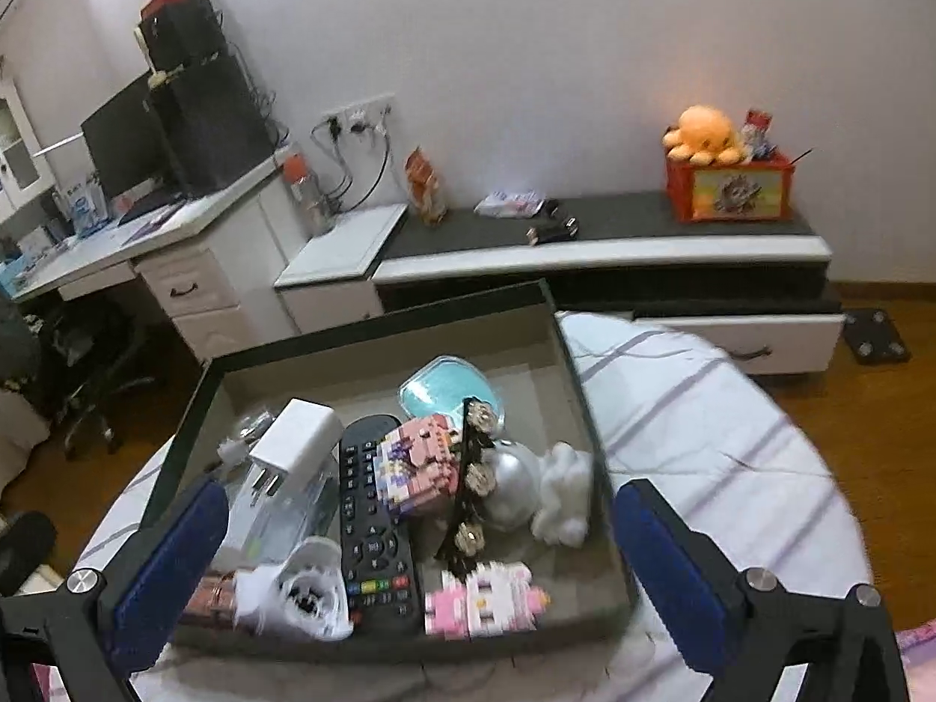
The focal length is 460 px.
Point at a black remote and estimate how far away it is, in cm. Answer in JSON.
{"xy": [374, 529], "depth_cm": 24.9}
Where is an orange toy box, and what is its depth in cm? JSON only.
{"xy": [726, 185], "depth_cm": 87.9}
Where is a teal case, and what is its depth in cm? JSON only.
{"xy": [449, 391], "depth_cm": 29.0}
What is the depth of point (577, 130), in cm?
111.5
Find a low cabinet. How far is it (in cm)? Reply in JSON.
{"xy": [598, 245], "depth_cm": 100.4}
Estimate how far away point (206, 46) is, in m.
1.00
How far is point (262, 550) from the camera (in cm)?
24.0
